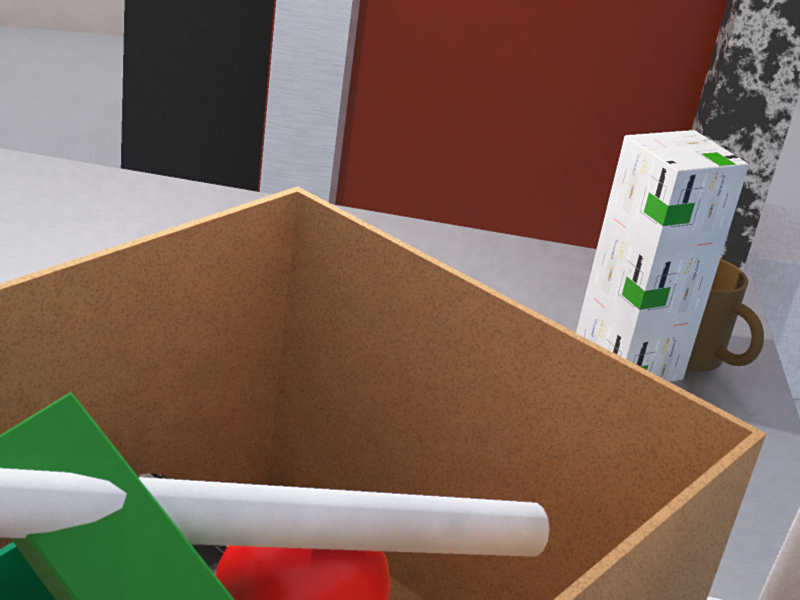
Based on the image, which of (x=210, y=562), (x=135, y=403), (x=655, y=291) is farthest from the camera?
(x=655, y=291)

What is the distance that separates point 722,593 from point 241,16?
1.679 m

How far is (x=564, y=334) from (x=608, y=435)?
54 millimetres

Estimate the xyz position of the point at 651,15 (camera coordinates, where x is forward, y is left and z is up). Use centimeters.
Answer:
(191.3, -40.2, 45.5)

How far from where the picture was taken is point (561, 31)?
1.940m

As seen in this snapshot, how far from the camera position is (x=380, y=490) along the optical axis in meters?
0.718

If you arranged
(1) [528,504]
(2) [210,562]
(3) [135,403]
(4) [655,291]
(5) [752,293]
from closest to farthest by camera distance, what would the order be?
(1) [528,504] < (2) [210,562] < (3) [135,403] < (4) [655,291] < (5) [752,293]

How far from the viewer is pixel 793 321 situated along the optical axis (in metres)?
2.263

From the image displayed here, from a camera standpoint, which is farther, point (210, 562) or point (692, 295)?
point (692, 295)

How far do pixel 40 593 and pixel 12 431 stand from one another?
0.105 meters

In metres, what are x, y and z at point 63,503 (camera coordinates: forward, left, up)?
(0.434, 0.122, -0.074)

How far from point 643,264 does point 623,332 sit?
0.062 metres

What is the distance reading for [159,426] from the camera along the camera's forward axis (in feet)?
2.239

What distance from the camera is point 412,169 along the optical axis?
6.838ft

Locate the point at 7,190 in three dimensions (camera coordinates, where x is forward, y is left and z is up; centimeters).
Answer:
(111.6, 36.6, 10.2)

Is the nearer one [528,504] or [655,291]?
[528,504]

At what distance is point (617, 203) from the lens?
3.041ft

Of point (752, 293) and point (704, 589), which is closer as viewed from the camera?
point (704, 589)

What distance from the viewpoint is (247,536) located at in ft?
1.551

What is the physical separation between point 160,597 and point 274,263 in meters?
0.296

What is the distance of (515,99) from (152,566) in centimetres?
165.0

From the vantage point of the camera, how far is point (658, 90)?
1.971 metres

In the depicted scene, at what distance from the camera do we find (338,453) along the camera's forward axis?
734mm
